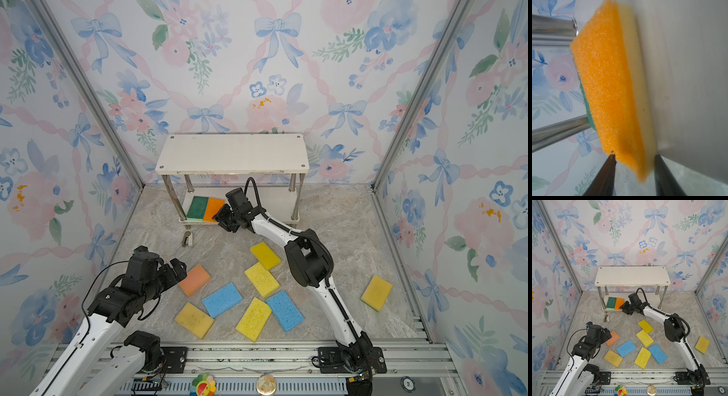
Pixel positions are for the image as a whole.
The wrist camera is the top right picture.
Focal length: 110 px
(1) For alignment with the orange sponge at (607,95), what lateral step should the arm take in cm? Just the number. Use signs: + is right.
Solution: -2.1
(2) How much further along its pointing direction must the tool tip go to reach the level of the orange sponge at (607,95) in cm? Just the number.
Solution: 2.1
